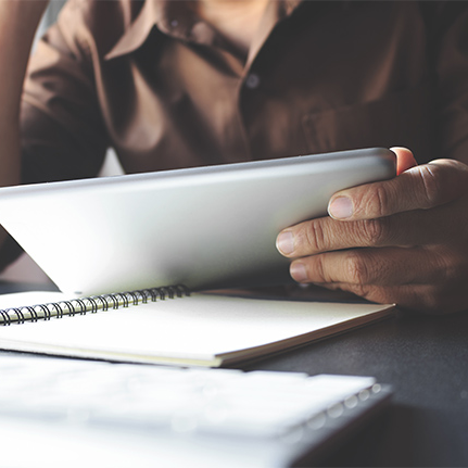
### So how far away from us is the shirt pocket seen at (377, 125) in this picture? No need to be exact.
0.87 m

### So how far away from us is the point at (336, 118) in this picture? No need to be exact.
0.86 m

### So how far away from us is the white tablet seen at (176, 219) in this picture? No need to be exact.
0.47 m

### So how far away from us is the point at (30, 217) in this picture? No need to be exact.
0.48 m

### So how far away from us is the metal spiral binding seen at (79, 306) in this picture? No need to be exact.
0.46 m

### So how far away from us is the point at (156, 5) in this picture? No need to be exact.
0.91 m

